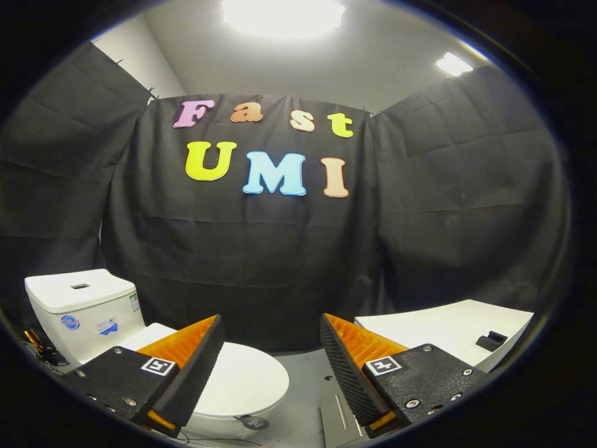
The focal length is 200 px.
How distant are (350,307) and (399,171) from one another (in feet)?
3.460

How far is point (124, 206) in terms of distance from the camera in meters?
0.902

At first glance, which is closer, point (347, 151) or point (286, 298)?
point (286, 298)

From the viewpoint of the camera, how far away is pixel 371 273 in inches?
48.04

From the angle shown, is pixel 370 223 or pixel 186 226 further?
pixel 370 223

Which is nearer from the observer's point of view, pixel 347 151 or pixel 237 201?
pixel 237 201

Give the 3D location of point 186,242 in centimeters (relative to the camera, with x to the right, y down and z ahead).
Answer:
(-61.5, 11.3, 99.9)

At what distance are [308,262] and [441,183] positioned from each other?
91.3cm

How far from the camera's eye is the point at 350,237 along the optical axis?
50.61 inches

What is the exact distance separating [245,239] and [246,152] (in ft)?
2.048

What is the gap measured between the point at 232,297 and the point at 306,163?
3.390 feet

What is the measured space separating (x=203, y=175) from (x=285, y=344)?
4.346 ft

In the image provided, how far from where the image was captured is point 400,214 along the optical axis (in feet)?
3.589

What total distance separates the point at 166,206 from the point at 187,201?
0.427ft

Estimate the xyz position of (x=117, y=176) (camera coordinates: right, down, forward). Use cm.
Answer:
(-113.9, -37.5, 88.7)

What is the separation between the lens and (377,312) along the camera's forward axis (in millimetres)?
1145

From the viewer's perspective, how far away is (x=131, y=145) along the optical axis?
944 millimetres

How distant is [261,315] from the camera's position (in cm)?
106.9

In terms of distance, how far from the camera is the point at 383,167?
1.255m

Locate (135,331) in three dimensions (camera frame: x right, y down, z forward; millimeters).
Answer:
(-485, 378, 387)

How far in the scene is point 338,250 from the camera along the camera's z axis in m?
1.236
